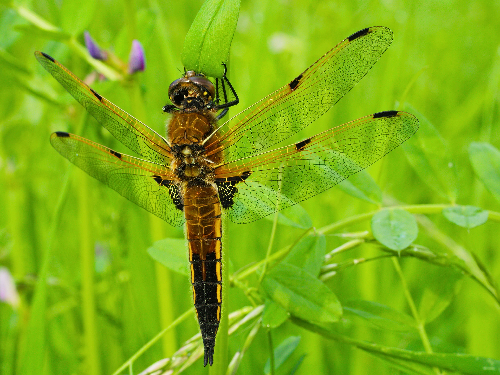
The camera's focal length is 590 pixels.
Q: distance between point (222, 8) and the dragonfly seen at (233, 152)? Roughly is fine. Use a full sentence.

The actual distance between point (222, 8) and the dragonfly seen at (233, 152) is close to 3 centimeters.

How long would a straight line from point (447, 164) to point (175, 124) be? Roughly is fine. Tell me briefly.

From point (447, 164) to point (175, 124) it is 4 centimeters.

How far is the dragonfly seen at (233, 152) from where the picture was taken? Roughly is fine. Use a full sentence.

The dragonfly seen at (233, 152) lies at roughly 9 centimeters from the camera.

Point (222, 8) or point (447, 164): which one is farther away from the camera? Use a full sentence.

Seen from the camera, of point (222, 8) and point (447, 164) the further one is point (447, 164).

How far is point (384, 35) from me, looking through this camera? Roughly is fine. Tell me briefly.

Point (384, 35) appears at a camera distance of 8 centimeters.

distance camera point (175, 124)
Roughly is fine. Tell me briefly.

By my estimate, point (175, 124) is 9 centimeters from the camera.

